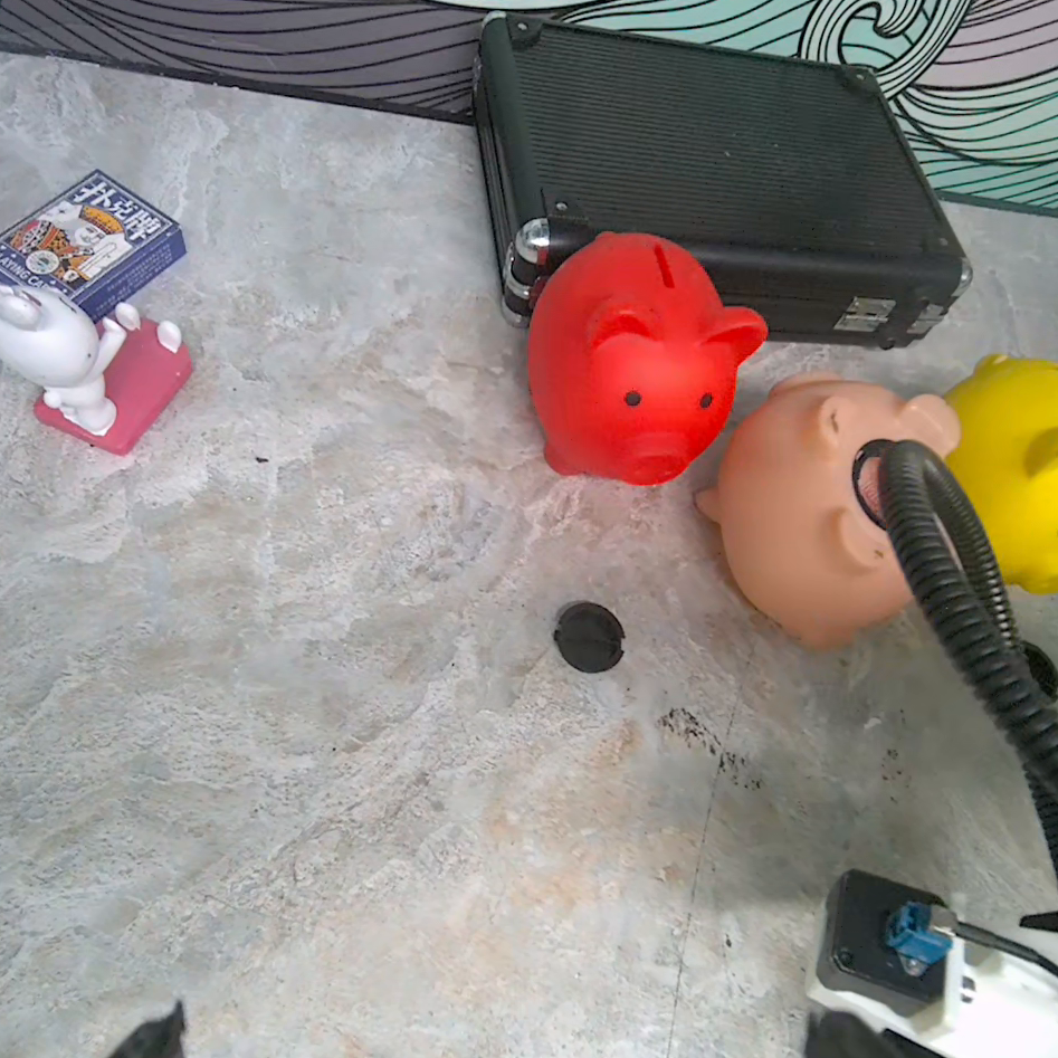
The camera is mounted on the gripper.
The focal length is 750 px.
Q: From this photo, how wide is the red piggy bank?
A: 0.110 m
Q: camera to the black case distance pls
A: 0.458 m
